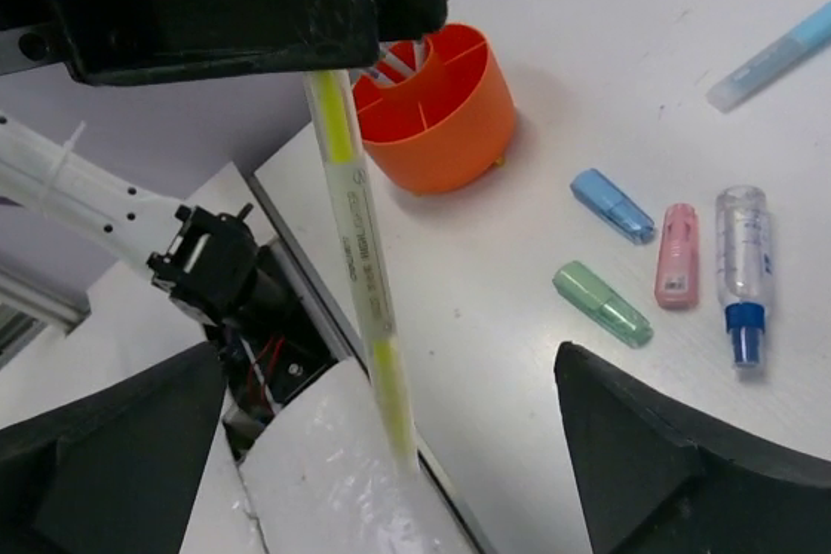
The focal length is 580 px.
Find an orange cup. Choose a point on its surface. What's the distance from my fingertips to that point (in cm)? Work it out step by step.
Where the fingertips would meet: at (387, 357), depth: about 14.9 cm
Orange cup: at (438, 126), depth: about 48.5 cm
Ahead = object depth - fingertip depth = 48.5 - 14.9 = 33.6 cm
Right of the fingertips: about 2.9 cm
Down from the fingertips: about -14.8 cm
Distance = sqrt(ahead^2 + right^2 + down^2) = sqrt(33.6^2 + 2.9^2 + (-14.8)^2) = 36.8 cm
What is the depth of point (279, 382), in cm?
54.6
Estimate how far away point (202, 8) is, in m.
0.12
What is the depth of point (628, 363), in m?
0.41
